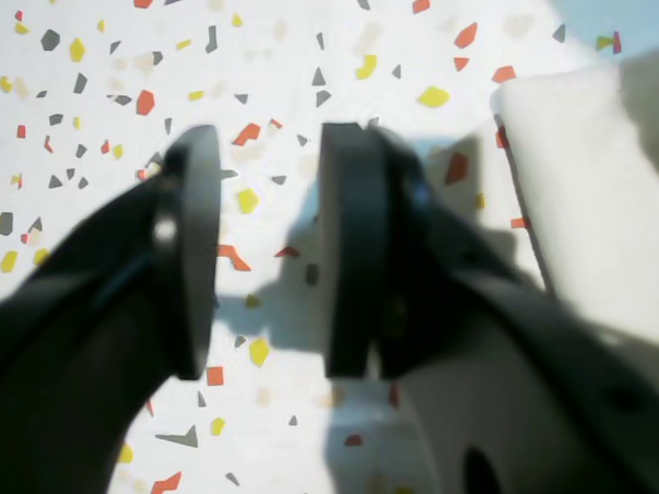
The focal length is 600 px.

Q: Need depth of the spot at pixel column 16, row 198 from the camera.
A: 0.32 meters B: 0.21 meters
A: A: 0.32 meters
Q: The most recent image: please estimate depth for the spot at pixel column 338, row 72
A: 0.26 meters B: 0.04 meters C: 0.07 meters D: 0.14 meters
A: A: 0.26 meters
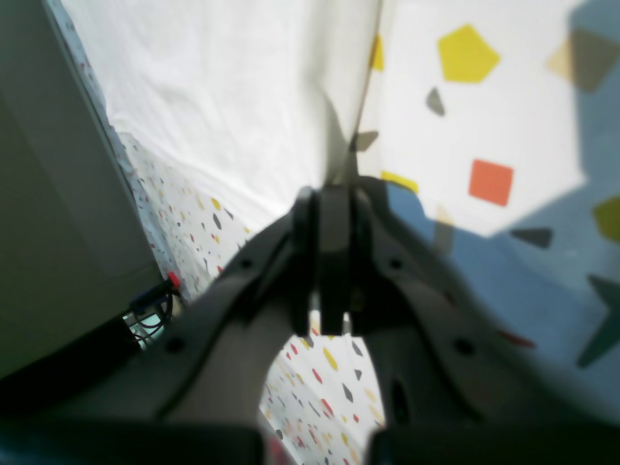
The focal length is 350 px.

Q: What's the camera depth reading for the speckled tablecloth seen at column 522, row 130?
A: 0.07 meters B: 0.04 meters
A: A: 0.07 meters
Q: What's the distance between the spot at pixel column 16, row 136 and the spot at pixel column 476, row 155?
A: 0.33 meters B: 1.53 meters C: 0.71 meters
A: C: 0.71 meters
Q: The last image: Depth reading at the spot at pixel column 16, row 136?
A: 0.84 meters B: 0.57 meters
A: B: 0.57 meters
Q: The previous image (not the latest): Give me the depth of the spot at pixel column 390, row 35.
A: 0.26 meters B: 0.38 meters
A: A: 0.26 meters
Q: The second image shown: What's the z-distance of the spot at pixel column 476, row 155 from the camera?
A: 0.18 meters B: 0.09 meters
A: B: 0.09 meters
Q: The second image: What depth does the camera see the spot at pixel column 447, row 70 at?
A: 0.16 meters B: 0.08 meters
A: B: 0.08 meters
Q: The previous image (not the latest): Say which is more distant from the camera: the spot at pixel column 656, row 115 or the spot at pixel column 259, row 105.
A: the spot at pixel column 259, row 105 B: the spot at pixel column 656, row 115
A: A: the spot at pixel column 259, row 105
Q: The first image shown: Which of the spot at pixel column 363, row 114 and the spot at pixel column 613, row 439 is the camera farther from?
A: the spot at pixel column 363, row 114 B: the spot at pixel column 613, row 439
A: A: the spot at pixel column 363, row 114
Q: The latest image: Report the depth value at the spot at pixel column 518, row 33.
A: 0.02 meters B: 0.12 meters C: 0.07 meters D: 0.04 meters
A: C: 0.07 meters
